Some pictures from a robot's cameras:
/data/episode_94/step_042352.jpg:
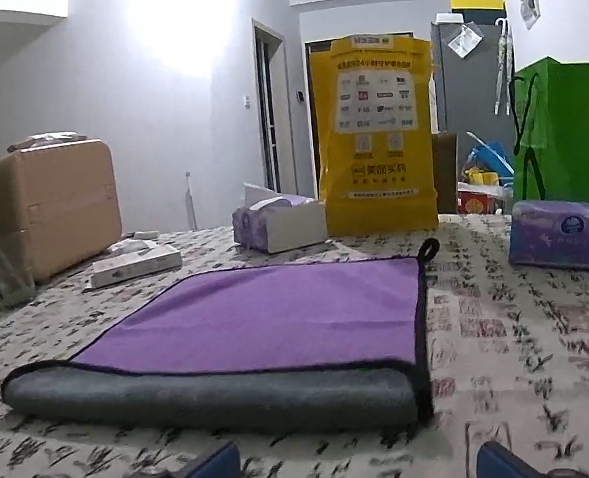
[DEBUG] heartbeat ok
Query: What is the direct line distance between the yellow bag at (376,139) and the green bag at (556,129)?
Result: 0.26 m
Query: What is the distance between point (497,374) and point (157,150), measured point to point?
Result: 3.22 m
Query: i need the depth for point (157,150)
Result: 3.17 m
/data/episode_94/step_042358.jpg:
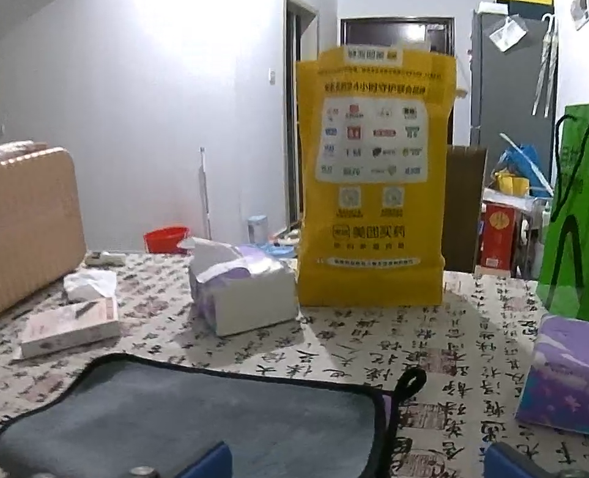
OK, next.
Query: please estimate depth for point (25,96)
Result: 3.41 m
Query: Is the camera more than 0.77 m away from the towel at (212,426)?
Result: No
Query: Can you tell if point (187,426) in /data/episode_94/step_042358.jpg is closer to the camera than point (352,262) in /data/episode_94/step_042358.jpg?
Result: Yes
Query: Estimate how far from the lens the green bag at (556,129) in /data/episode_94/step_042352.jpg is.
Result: 0.55 m
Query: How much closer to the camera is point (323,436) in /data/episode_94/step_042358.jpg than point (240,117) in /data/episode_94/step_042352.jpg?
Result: 3.13 m
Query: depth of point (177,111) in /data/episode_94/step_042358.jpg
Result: 2.98 m
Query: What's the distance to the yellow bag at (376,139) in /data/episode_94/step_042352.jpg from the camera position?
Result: 0.65 m
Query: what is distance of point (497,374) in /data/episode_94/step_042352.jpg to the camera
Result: 0.24 m
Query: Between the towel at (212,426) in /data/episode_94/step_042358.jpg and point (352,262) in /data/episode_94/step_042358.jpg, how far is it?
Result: 0.27 m
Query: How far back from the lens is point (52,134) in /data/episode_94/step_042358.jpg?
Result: 3.38 m
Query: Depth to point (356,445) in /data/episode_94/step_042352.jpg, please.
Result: 0.20 m
